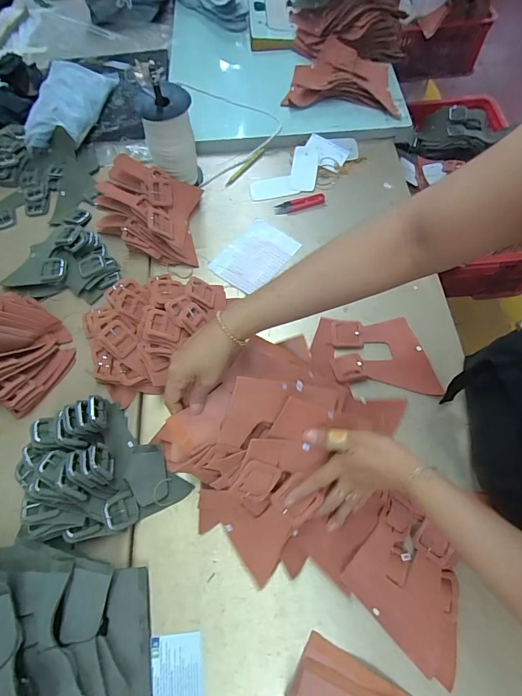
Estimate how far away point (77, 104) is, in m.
0.81
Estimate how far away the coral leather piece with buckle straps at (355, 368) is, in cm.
61.2
